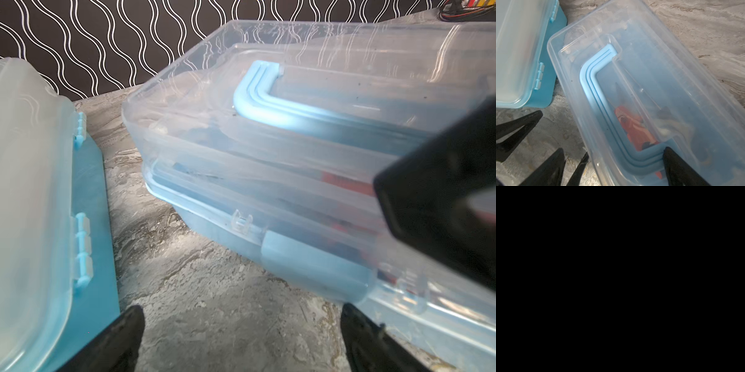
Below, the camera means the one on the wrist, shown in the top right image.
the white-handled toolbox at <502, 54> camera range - 16.3 centimetres
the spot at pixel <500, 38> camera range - 16.2 centimetres
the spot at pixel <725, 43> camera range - 24.2 centimetres
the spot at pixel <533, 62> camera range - 19.7 centimetres
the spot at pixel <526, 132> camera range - 15.5 centimetres
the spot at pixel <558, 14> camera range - 26.8 centimetres
